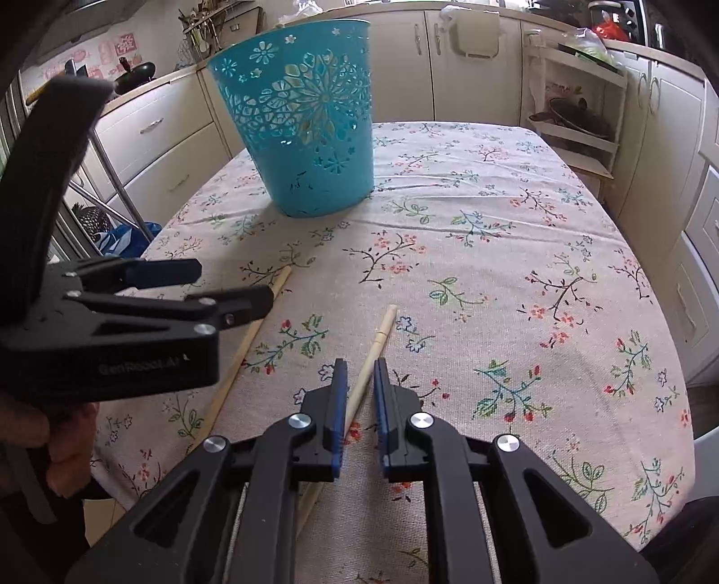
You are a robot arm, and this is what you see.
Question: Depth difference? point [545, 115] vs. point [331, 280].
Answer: 16.6 inches.

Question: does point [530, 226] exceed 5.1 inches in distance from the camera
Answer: Yes.

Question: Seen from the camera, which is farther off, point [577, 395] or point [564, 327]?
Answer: Point [564, 327].

